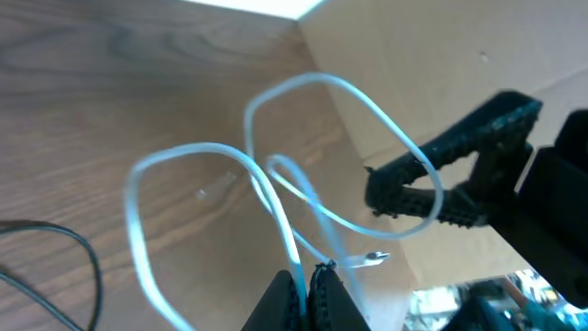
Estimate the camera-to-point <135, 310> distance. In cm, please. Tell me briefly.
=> Point <135, 310> sits about 34.9 cm away.
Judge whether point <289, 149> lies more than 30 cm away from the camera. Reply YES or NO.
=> YES
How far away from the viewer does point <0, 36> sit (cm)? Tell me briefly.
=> Estimated at 34.6 cm.
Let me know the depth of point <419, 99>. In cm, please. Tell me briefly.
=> 78.2 cm from the camera.
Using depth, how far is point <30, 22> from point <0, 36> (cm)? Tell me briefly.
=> I'd say 3.9 cm.
